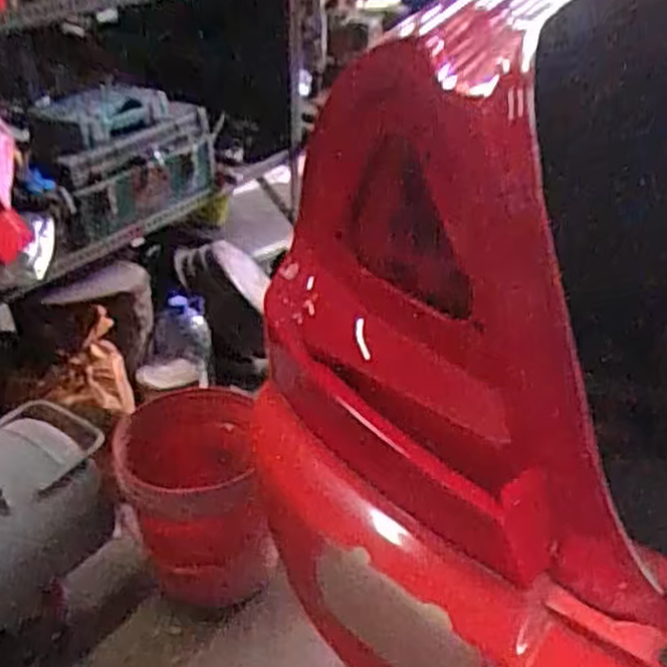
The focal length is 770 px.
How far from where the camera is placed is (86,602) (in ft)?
5.063

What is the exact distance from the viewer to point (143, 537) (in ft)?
5.059

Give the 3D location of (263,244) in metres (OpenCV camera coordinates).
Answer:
(-0.247, -0.309, 2.824)

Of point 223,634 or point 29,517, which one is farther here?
point 223,634

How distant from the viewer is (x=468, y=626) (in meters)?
0.588

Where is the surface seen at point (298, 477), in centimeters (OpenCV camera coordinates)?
(-3.4, 14.3, 75.3)

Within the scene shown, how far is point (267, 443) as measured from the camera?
31.82 inches

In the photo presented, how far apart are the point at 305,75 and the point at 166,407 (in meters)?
1.324

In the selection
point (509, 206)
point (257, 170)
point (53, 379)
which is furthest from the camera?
point (257, 170)

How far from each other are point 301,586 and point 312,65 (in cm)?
208.8

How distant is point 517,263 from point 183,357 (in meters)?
1.443

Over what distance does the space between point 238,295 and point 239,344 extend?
0.141 m

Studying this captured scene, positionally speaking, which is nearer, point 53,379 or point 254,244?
point 53,379

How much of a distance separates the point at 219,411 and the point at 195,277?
0.775 meters

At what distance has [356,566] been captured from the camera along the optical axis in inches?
25.31

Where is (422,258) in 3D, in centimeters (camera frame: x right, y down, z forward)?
(7.7, -6.3, 67.8)

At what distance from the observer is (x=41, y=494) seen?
4.496 ft

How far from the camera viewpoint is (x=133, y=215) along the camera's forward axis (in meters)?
2.029

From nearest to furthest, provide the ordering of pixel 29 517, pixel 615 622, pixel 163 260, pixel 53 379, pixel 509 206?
1. pixel 615 622
2. pixel 509 206
3. pixel 29 517
4. pixel 53 379
5. pixel 163 260

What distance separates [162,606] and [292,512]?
0.924 m

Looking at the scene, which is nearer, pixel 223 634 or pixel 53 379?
pixel 223 634

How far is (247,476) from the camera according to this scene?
1.329 metres

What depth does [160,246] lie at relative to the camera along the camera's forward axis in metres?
2.777
